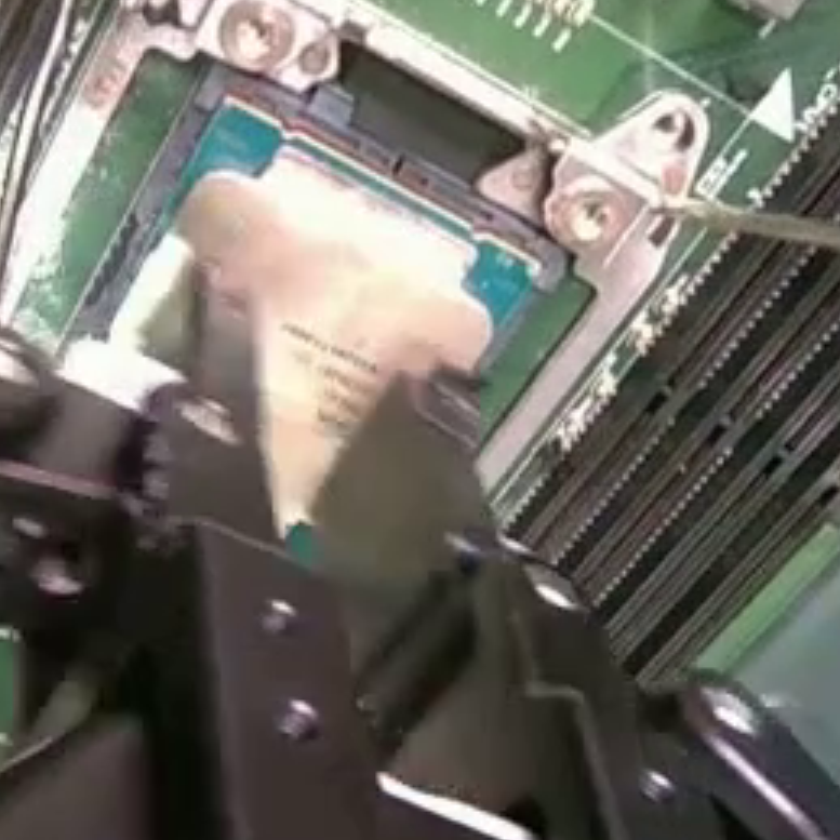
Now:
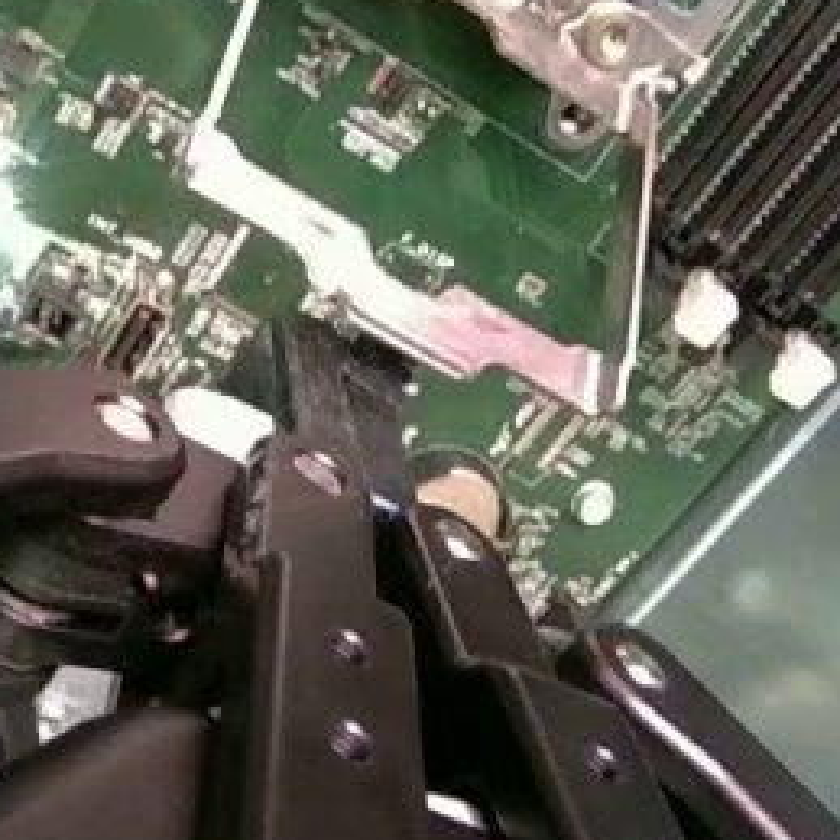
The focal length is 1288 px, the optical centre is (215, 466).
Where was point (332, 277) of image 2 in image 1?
hidden
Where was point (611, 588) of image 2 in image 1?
out of view
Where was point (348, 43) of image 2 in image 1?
hidden
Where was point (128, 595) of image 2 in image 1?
moved
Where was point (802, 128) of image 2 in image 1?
hidden
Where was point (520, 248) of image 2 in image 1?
hidden
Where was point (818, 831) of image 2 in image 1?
on the gripper
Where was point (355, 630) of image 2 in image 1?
on the gripper
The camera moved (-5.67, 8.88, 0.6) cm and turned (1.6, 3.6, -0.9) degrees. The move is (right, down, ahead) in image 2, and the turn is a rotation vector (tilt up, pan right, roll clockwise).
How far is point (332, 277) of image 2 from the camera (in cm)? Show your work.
Same point in image 1: hidden, so can't triangulate
Depth ≈ 19.3 cm
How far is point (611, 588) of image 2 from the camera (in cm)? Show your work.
Same point in image 1: out of view, so can't triangulate
Depth ≈ 23.9 cm
